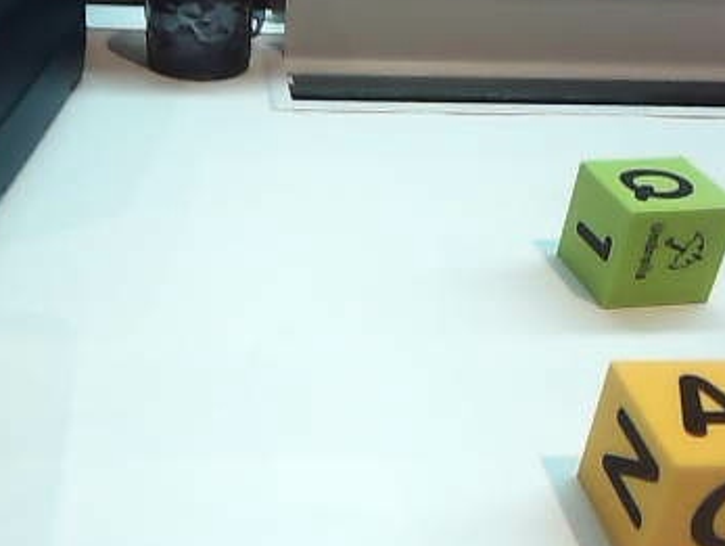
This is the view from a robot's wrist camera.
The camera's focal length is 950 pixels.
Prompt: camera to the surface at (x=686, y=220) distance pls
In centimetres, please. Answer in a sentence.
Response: The surface at (x=686, y=220) is at a depth of 42.5 cm.

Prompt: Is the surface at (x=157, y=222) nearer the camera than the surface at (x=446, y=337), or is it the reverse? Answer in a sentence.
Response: Of the surface at (x=157, y=222) and the surface at (x=446, y=337), the lower depth value goes to the surface at (x=446, y=337).

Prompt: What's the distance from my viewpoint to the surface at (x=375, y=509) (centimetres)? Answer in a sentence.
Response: The surface at (x=375, y=509) lies at roughly 31.9 cm from the camera.

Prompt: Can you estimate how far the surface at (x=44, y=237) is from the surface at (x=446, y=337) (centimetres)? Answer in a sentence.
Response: The surface at (x=446, y=337) and the surface at (x=44, y=237) sit about 19.9 cm from each other.

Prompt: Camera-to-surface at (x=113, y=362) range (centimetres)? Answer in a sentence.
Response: The surface at (x=113, y=362) sits 37.1 cm from the camera.

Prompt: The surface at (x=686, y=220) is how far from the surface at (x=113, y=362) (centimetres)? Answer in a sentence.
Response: The real-world distance between the surface at (x=113, y=362) and the surface at (x=686, y=220) is approximately 25.0 cm.

